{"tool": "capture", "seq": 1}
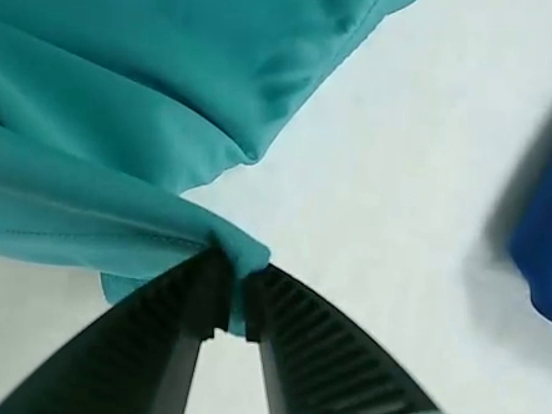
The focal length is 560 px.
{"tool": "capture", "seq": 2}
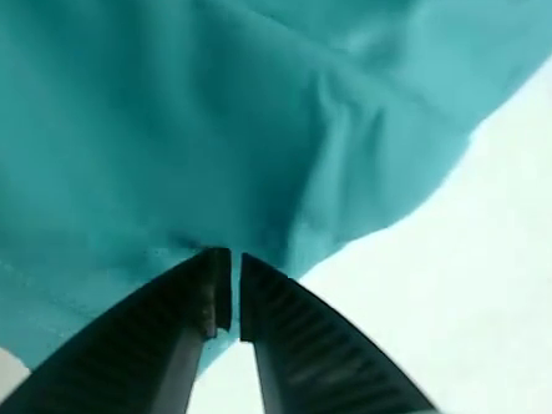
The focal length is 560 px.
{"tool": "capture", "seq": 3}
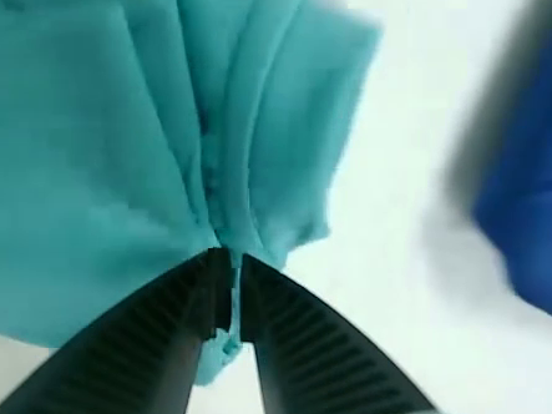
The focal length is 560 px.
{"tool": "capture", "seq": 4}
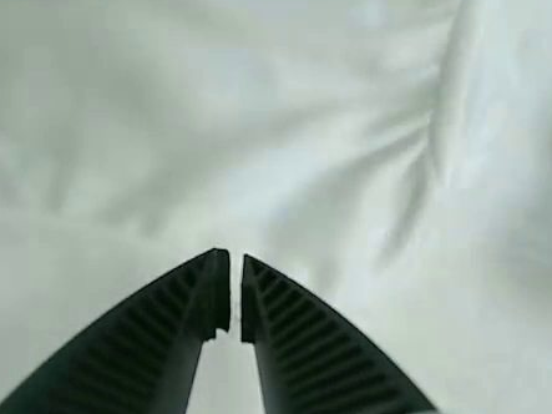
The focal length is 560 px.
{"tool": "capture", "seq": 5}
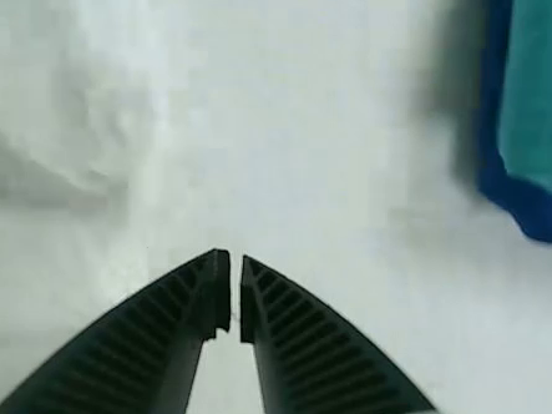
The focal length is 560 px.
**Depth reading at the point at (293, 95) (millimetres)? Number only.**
196

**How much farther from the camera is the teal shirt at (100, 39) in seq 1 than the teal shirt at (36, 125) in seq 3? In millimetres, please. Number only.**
42

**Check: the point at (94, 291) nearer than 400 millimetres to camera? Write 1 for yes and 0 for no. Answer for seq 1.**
1

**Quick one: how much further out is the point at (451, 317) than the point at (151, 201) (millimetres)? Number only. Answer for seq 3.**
35

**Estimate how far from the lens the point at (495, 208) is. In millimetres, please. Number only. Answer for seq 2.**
135

